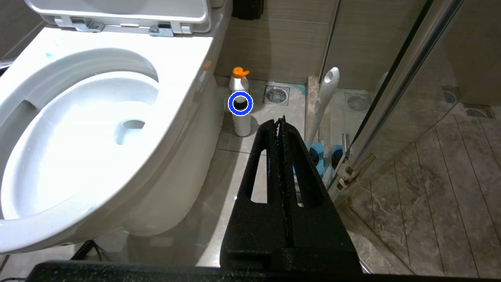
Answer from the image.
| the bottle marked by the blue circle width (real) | 5.7 centimeters |
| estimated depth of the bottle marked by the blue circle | 73.6 centimeters |
